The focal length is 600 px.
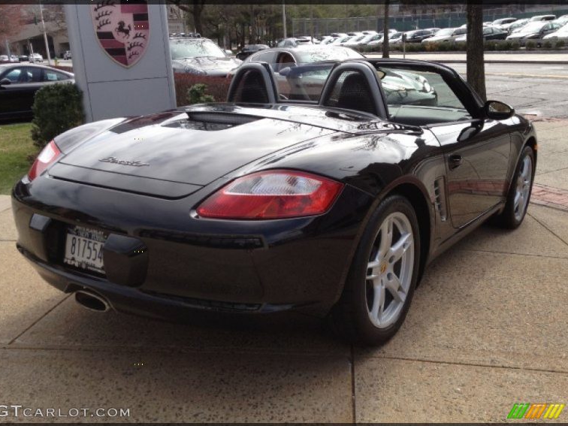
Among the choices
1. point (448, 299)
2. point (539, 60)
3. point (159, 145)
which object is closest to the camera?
point (159, 145)

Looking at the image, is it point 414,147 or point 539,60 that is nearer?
point 414,147

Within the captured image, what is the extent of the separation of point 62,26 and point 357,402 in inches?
2687

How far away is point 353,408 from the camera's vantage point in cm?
243

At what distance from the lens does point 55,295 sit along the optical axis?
11.5ft

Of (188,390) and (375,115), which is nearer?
(188,390)

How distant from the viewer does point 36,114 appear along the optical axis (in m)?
7.85

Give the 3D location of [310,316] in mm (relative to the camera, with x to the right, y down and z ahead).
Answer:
(110, 429, 2484)

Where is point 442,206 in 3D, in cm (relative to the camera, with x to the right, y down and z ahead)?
(87, -3, 331)

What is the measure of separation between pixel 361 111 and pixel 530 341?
155 centimetres

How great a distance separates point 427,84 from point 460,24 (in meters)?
53.1

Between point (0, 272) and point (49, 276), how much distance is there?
4.74 feet

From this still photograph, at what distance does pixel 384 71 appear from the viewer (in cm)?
401

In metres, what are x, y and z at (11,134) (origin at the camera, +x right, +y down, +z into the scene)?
(-4.85, -1.40, 10.70)

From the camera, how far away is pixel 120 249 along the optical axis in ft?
7.88

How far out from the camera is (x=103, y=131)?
131 inches

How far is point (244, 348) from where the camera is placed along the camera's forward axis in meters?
2.89

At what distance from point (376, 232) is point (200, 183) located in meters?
0.79

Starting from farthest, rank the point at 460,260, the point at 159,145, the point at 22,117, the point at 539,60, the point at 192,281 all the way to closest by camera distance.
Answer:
the point at 539,60, the point at 22,117, the point at 460,260, the point at 159,145, the point at 192,281

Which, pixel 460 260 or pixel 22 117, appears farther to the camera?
pixel 22 117

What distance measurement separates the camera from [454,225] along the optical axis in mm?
3534

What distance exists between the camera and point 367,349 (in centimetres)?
286

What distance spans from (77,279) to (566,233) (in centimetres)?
378
